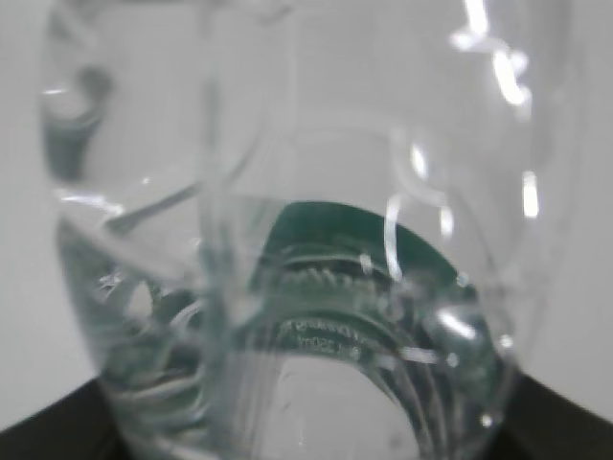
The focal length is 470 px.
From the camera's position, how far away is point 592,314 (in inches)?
12.30

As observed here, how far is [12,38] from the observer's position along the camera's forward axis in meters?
0.301

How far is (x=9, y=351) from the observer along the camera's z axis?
0.296 m

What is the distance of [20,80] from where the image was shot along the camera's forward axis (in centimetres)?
31.1

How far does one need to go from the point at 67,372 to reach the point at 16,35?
0.753 feet

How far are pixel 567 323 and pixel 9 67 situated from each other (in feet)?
1.295

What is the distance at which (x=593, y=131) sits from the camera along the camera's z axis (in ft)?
1.080

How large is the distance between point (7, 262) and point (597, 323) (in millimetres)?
380

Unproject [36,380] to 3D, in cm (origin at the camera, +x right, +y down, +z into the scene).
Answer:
(-18.0, 11.1, 31.4)

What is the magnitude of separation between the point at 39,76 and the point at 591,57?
38.9 centimetres

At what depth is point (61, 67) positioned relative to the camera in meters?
0.340

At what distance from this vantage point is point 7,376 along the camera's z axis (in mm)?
294

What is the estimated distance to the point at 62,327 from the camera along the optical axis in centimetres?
34.0

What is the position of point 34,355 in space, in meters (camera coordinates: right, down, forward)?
(-0.181, 0.094, 0.312)

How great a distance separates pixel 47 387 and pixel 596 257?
37.9cm

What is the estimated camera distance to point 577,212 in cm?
32.6

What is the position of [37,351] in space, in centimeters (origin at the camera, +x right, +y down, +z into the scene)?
(-18.0, 9.2, 31.6)

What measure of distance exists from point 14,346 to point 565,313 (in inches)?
14.01
